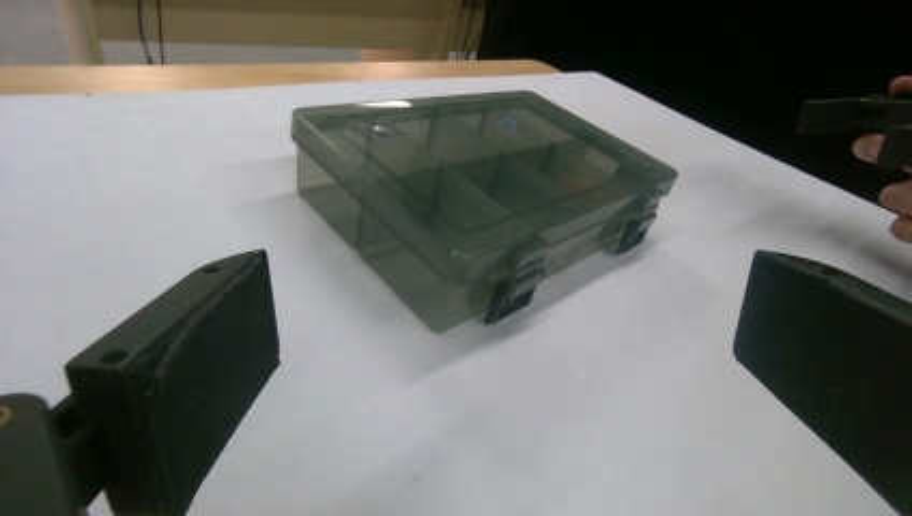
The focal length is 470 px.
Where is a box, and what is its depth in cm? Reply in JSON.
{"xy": [474, 194], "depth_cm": 21.9}
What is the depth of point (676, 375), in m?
0.221
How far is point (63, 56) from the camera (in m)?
1.784
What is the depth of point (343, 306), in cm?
20.4
